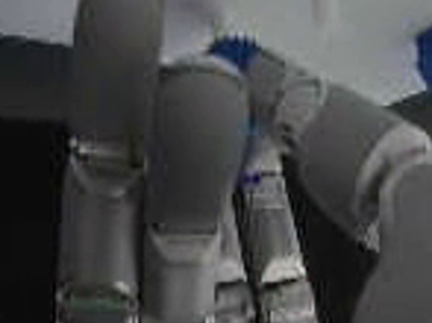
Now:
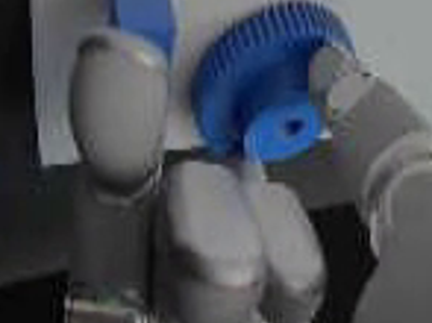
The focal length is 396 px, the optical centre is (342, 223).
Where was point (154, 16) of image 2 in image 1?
moved
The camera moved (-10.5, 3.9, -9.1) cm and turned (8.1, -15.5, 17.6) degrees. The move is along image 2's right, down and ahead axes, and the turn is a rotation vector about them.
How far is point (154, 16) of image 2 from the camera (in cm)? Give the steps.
In image 1: it moved, so can't triangulate
Depth ≈ 7.0 cm
